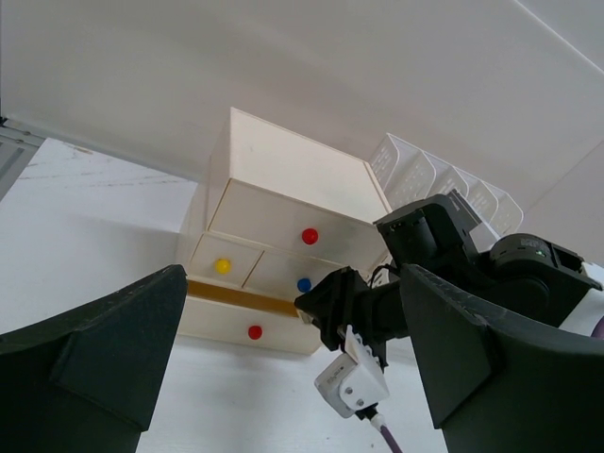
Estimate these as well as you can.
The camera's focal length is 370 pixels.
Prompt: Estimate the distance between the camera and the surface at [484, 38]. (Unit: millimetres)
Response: 669 mm

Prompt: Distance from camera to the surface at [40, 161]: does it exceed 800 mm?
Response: Nope

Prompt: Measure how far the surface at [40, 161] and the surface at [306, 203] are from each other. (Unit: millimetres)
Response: 467 mm

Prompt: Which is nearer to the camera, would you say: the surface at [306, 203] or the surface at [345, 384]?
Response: The surface at [345, 384]

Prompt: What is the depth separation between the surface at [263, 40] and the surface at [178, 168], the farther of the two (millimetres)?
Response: 121 mm

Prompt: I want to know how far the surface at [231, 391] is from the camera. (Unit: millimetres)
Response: 463 mm

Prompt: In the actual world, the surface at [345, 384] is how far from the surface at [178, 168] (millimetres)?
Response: 568 mm

